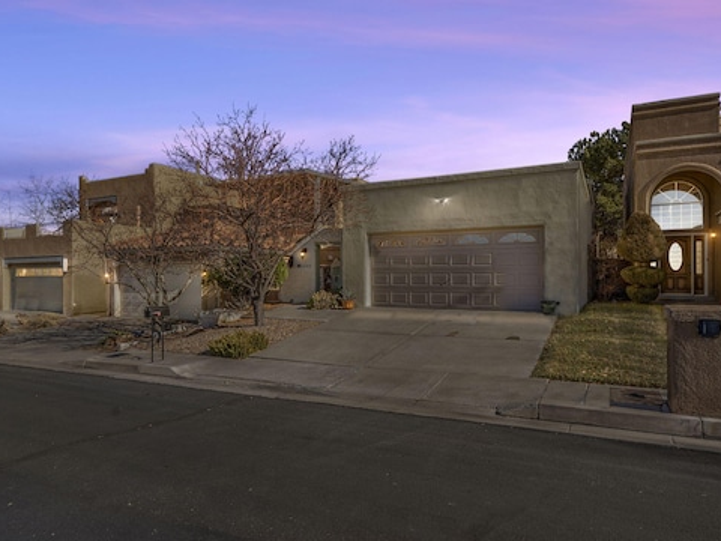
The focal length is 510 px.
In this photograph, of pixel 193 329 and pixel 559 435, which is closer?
pixel 559 435

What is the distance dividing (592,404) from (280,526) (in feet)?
15.0

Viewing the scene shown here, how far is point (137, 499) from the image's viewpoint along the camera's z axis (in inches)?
167

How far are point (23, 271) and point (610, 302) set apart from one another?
26.7 m

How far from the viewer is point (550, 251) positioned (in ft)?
46.4

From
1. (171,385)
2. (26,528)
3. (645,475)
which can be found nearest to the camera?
(26,528)

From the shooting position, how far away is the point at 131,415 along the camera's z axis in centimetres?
695

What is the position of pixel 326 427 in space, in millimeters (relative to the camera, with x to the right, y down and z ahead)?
(-414, 1930, 6268)

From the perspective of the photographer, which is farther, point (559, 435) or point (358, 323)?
point (358, 323)

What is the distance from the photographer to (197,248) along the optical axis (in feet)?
46.6

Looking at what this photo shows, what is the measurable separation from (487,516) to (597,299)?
16905 mm

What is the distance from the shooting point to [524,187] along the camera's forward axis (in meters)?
14.6

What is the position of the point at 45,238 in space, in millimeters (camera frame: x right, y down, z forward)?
(-14874, -1525, 24319)

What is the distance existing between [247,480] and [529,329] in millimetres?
9086

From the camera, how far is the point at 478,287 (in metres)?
15.1

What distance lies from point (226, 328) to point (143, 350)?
2.54 metres

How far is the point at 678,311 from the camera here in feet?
20.3

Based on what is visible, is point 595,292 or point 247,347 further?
point 595,292

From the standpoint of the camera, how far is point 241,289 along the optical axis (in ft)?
56.5

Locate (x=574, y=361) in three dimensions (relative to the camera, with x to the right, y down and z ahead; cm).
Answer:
(382, 162, 905)

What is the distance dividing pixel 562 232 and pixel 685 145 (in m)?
8.91

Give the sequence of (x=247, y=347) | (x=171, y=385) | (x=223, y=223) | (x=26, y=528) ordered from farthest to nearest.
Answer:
(x=223, y=223), (x=247, y=347), (x=171, y=385), (x=26, y=528)

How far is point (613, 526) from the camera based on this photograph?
3.67 meters
